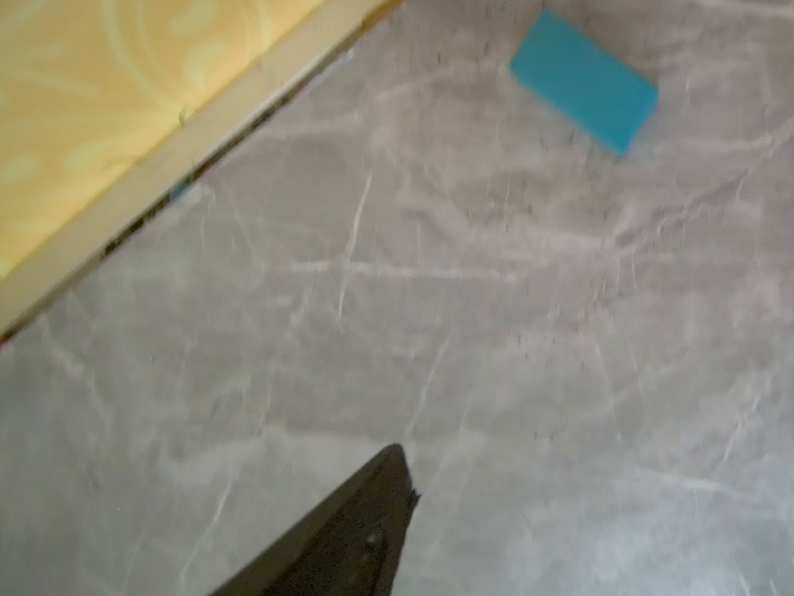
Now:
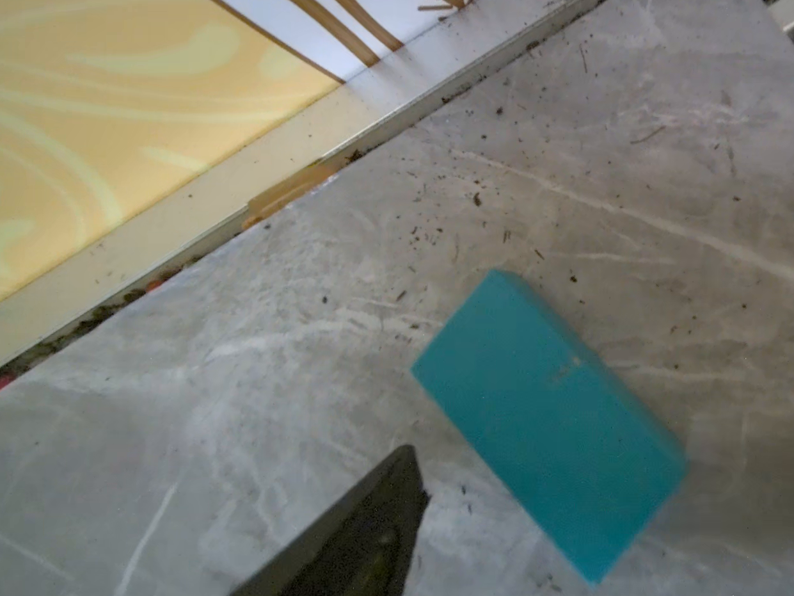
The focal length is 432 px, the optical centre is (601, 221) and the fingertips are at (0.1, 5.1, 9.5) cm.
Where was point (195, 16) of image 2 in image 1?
out of view
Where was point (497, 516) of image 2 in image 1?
[562, 151]
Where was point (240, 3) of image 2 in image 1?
out of view
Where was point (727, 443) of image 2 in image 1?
[678, 92]
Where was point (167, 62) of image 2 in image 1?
out of view
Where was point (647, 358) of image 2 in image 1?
[633, 56]
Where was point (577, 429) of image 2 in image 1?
[602, 81]
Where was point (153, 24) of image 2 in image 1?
out of view
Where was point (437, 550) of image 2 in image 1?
[533, 175]
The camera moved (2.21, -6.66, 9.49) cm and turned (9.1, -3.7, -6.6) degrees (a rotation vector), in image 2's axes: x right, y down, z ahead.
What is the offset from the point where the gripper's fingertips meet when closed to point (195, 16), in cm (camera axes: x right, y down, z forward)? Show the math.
Match in image 1: out of view, so can't triangulate
Depth by eye: about 12.0 cm
Right of the camera: about -11.3 cm
Down from the camera: about -5.3 cm
Offset = (right, down, depth) - fingertips = (-11.3, -5.3, 12.0) - (0.1, 5.1, 9.5) = (-11.4, -10.4, 2.5) cm
Between the fingers? no
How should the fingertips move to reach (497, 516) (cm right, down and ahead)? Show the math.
Match in image 1: (562, 151)
Lens distortion: small, but non-square pixels can throw off triangulation
Depth by eye: about 10.4 cm
Right of the camera: about -2.5 cm
Down from the camera: about 6.6 cm
Offset = (right, down, depth) - fingertips = (-2.5, 6.6, 10.4) - (0.1, 5.1, 9.5) = (-2.6, 1.5, 0.9) cm
Between the fingers? no
